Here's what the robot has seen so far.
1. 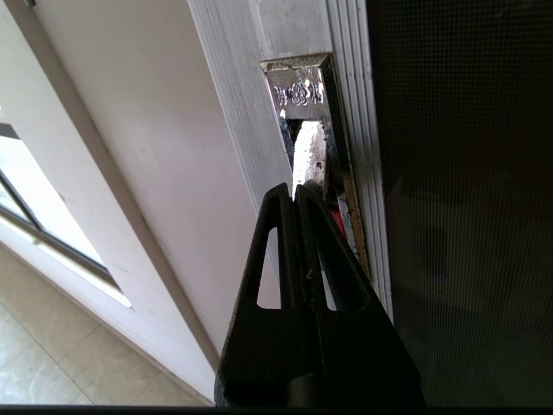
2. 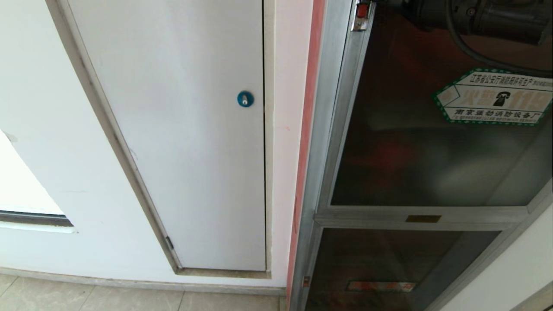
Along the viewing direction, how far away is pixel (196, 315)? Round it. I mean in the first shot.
109 cm
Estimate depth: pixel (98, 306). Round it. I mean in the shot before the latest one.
197 cm
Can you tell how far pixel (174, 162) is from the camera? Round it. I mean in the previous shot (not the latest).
63 cm
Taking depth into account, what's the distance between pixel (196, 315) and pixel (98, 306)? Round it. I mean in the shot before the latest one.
116 cm
